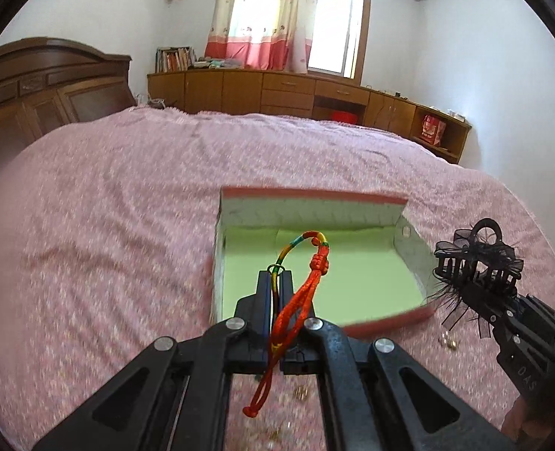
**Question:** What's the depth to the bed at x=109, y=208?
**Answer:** 337 millimeters

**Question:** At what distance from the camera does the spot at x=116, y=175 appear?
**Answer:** 407 millimeters

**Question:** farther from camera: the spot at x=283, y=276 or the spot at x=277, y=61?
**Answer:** the spot at x=277, y=61

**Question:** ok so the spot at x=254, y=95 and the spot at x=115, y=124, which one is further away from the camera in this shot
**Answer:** the spot at x=254, y=95

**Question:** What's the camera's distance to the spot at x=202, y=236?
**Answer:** 319 millimeters

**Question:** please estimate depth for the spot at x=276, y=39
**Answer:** 1752 millimeters

